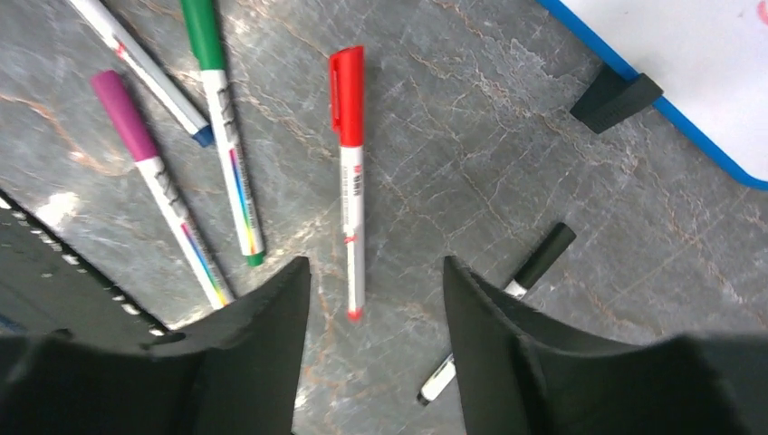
To bring the tool in line with the red marker located at (348, 61), nudge it left.
The axial distance from the jaws to the red marker located at (348, 61) is 65 mm.
